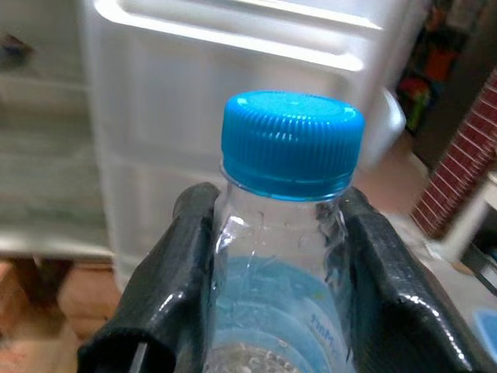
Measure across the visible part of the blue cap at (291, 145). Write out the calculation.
Physical size ≈ 3.0 cm
Edges: (222, 137), (358, 154)
Apparent size = √((358 − 222)² + (154 − 137)²) = 137 px
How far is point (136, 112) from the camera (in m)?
0.486
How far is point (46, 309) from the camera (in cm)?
89.9
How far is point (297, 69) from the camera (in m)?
0.389
